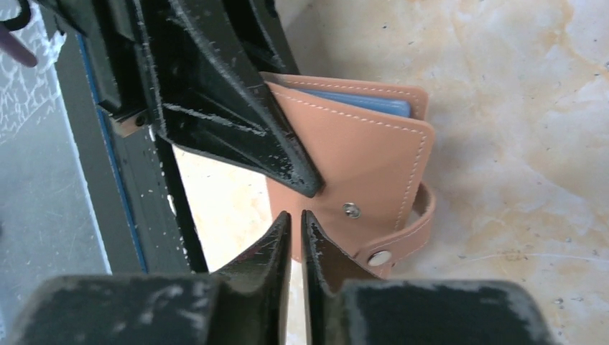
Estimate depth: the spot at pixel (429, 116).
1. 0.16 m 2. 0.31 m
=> 1
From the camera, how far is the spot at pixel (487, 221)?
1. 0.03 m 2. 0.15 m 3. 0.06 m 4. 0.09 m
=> 2
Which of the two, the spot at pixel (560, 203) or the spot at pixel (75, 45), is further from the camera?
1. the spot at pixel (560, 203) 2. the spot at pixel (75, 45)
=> 2
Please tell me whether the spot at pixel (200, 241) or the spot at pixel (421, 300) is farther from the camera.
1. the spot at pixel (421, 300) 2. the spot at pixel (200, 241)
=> 2
